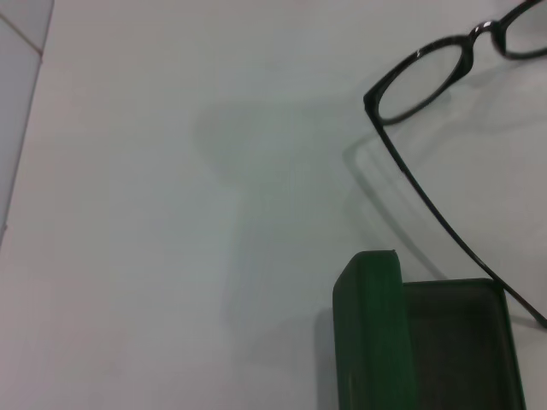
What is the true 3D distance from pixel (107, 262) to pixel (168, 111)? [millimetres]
110
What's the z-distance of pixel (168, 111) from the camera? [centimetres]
35.8
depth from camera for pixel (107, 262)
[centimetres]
32.8
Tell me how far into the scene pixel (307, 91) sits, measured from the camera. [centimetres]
33.7
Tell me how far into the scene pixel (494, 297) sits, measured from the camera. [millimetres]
261
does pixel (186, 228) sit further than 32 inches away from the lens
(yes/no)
No.
